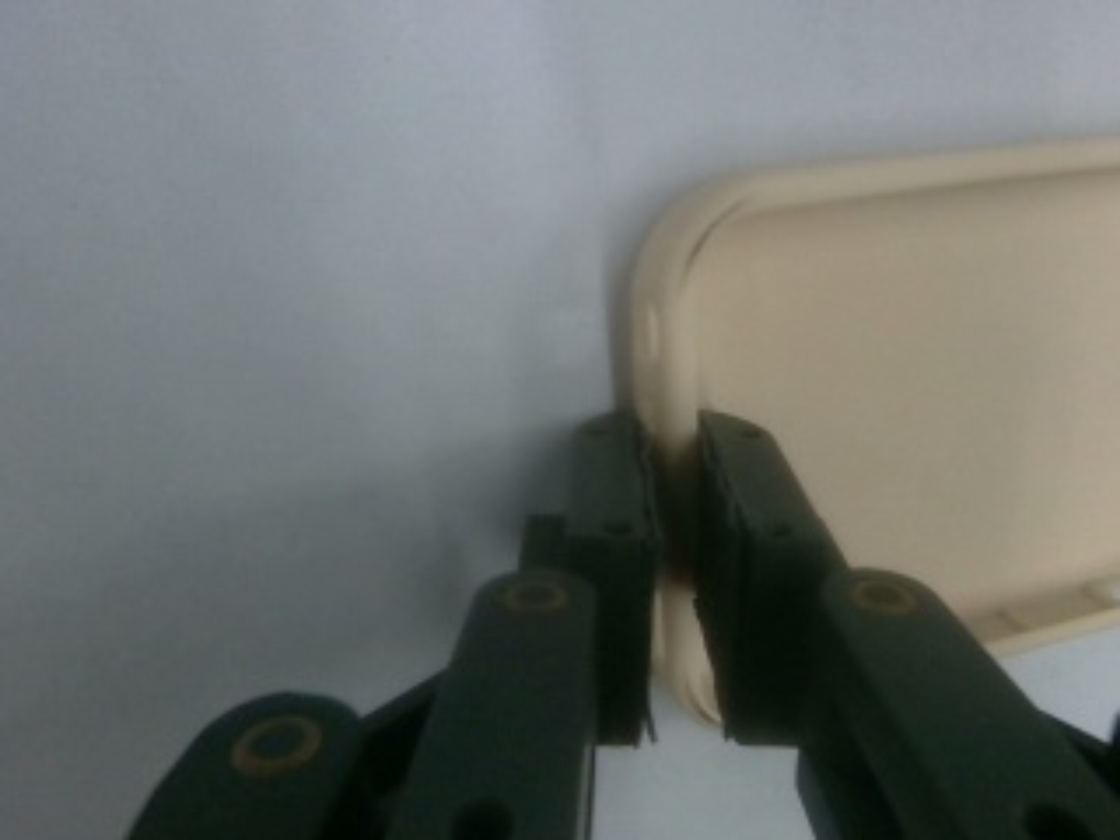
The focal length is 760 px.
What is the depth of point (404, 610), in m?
0.104
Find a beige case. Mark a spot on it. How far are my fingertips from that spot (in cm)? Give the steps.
Where the fingertips would meet: pixel (654, 464), depth ~ 11.2 cm
Beige case: pixel (1013, 330), depth ~ 11.5 cm
Forward = object depth - fingertip depth = 11.5 - 11.2 = 0.3 cm
Right of the fingertips ~ 5.5 cm
Down from the fingertips ~ -2.0 cm
Straight-line distance = sqrt(forward**2 + right**2 + down**2) = sqrt(0.3**2 + 5.5**2 + (-2.0)**2) = 5.9 cm
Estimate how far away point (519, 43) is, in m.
0.088
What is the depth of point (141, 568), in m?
0.093
